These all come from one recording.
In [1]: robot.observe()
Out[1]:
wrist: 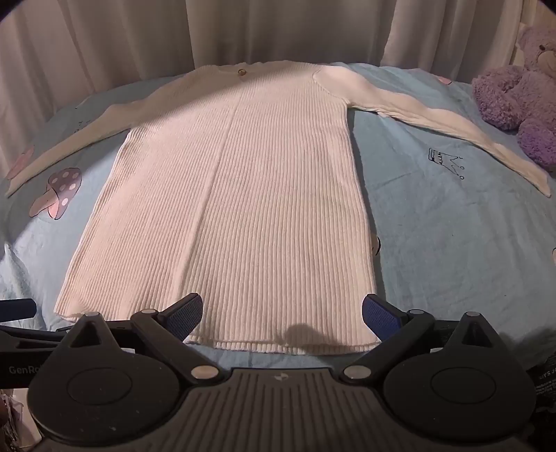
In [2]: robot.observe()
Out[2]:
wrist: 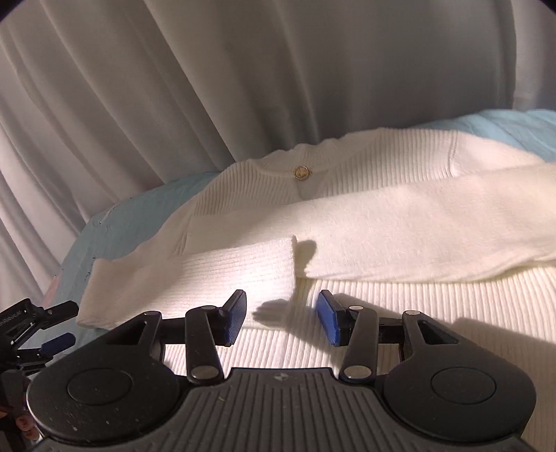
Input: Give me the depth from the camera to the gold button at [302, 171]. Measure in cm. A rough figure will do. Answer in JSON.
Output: {"estimate_cm": 26}
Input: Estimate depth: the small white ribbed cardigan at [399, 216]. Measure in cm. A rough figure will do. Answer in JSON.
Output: {"estimate_cm": 17}
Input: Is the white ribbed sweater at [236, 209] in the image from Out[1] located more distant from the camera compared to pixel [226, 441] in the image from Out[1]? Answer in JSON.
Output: {"estimate": true}
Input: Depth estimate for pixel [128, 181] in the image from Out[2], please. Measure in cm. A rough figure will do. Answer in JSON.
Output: {"estimate_cm": 52}
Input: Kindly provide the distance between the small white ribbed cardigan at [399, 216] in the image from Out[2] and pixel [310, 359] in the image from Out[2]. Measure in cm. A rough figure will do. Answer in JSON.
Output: {"estimate_cm": 11}
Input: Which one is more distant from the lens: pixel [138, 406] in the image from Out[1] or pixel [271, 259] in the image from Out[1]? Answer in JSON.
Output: {"estimate": "pixel [271, 259] in the image from Out[1]"}
